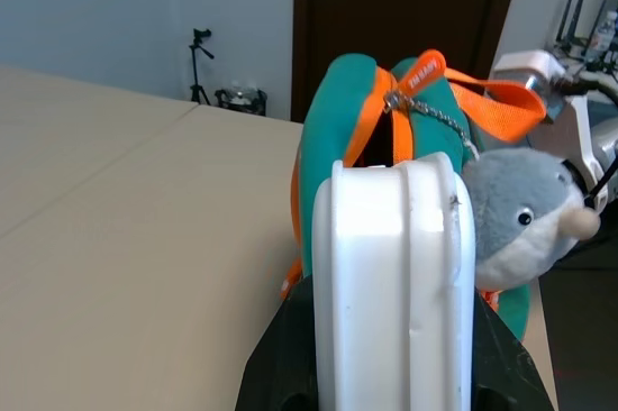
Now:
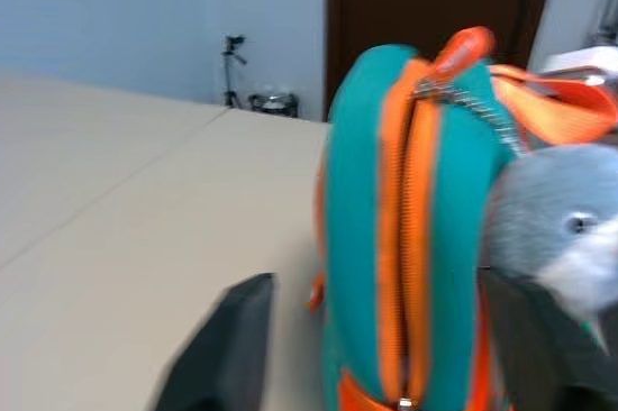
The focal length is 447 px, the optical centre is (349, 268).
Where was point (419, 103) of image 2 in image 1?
[394, 113]
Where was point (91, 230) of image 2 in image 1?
[66, 222]
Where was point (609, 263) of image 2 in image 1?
[545, 247]
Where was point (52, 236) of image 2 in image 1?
[25, 227]
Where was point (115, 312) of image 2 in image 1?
[94, 301]
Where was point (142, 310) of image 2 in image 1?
[120, 299]
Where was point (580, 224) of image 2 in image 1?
[525, 218]
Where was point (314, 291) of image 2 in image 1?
[286, 282]
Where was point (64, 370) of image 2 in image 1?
[46, 355]
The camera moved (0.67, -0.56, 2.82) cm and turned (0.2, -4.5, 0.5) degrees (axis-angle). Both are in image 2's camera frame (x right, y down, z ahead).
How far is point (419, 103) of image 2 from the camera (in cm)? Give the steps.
Same point in image 1: (394, 113)
Lens distortion: small
Corrected for the turn = (394, 113) rotated by (-0.2, 4.5, -0.5) degrees = (428, 113)
Shift in y = 113 − 103 = 10 px
Pixels from centre = 113 − 268 = -155 px
Depth = (focal length × move down − pixels from centre × move ahead) / shift = (447 × (-0.56) − (-155) × 2.82) / 10 = (-250.32 − (-437.1)) / 10 = 186.78 / 10 = 18.7 cm
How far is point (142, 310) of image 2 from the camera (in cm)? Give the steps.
Same point in image 1: (120, 299)
Lens distortion: small
Corrected for the turn = (120, 299) rotated by (-0.2, 4.5, -0.5) degrees = (163, 301)
Shift in x = 163 − 142 = 21 px
Pixels from centre = 163 − 349 = -186 px
Depth = (focal length × move right − pixels from centre × move ahead) / shift = (447 × 0.67 − (-186) × 2.82) / 21 = (299.49 − (-524.52)) / 21 = 824.01 / 21 = 39.2 cm
